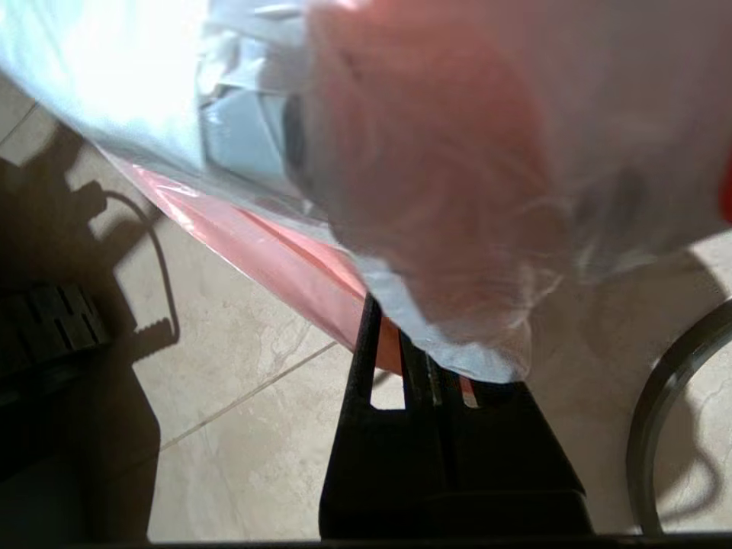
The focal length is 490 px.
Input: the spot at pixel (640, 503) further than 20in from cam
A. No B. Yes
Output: A
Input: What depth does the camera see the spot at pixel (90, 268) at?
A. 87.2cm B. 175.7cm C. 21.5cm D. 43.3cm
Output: D
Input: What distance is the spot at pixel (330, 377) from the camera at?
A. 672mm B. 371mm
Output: B
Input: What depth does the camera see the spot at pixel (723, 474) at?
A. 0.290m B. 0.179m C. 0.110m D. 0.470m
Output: A
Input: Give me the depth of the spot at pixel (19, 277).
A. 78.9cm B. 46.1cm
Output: B
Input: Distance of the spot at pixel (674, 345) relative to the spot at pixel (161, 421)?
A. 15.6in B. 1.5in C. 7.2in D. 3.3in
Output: A
